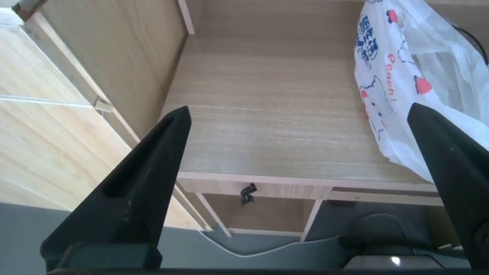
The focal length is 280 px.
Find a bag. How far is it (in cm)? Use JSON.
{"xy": [411, 73], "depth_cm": 35.2}
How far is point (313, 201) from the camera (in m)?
0.636
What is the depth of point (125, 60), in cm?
38.8
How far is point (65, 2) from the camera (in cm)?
28.1
